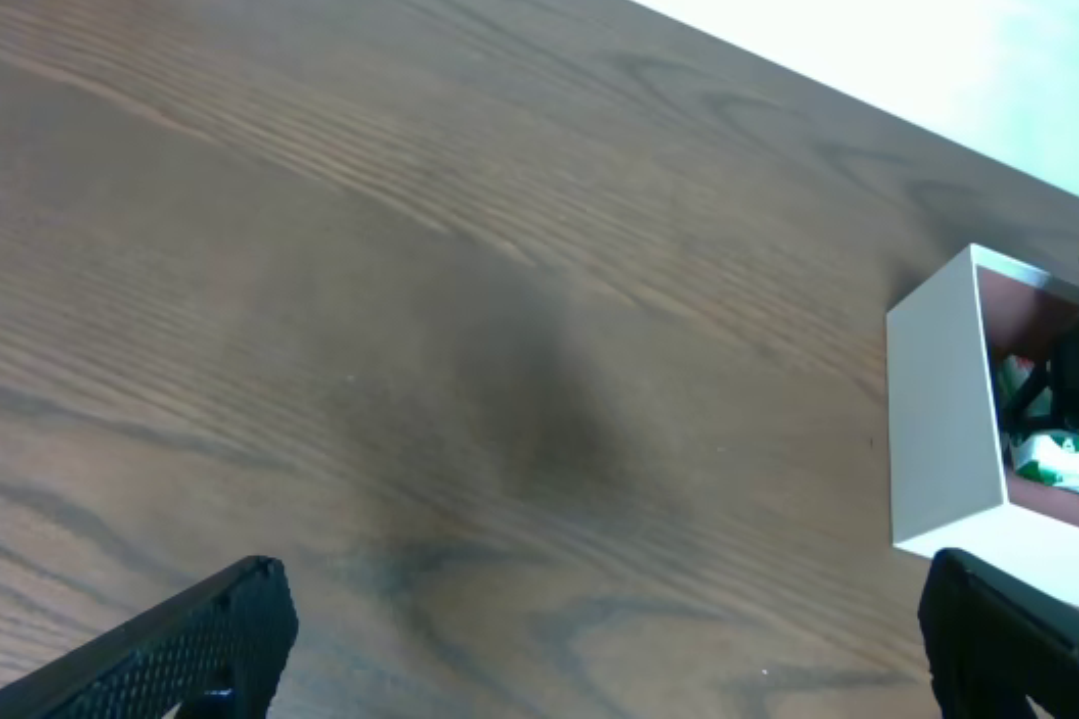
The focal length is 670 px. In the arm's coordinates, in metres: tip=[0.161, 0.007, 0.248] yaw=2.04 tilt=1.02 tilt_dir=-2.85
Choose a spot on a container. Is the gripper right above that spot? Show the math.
Container: at (945, 415)
Going straight down, the gripper lands at: (430, 696)
Error right in the image ~ 0.288 m
Error up in the image ~ 0.160 m
Image right, in the arm's axes = (cos(yaw), sin(yaw)) = (cos(2.04), sin(2.04)) = (-0.452, 0.892)
Image up, in the arm's axes = (-sin(yaw), cos(yaw)) = (-0.892, -0.452)
Move = error right * image right + error up * image up = 0.288 * (-0.452, 0.892) + 0.160 * (-0.892, -0.452) = (-0.273, 0.185) m
New position = tip + move = (0.161, 0.007) + (-0.273, 0.185) = (-0.112, 0.192) m
Length of the move = sqrt((-0.273)**2 + 0.185**2) = 0.330 m
Lined up (within 0.02 m)? 0.330 >= 0.02, so no
